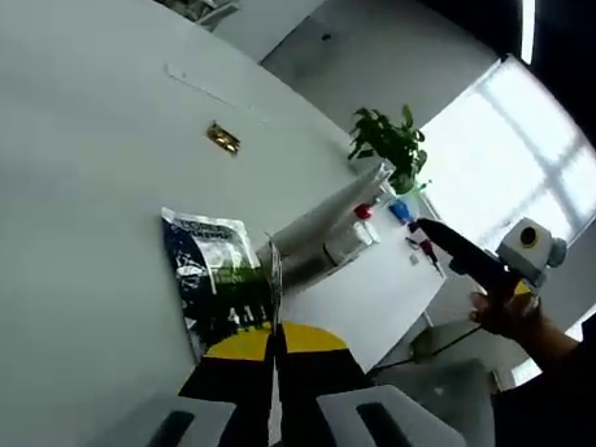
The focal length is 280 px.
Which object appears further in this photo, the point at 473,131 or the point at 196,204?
the point at 473,131

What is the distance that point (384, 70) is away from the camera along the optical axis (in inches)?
101.82

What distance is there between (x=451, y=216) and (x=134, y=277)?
2548 mm

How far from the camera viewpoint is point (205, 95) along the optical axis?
0.484 metres

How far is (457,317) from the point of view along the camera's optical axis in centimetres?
202.5

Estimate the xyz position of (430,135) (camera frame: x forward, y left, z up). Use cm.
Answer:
(237.2, -131.8, 81.6)

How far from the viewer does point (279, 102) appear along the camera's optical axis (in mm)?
899

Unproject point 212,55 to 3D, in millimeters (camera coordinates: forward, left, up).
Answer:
(684, 248, 503)

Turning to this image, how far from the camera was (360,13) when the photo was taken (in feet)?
9.040

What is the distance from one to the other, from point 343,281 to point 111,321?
379 millimetres

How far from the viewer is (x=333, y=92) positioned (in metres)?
2.920

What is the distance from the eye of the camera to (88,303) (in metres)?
0.147

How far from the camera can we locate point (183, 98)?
1.355 feet

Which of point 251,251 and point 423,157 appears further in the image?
point 423,157

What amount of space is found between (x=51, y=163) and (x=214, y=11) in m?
1.796

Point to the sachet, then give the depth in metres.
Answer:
(217, 274), 0.258 metres

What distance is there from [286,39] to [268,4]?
1.215 metres

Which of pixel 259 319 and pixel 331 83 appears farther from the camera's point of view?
pixel 331 83
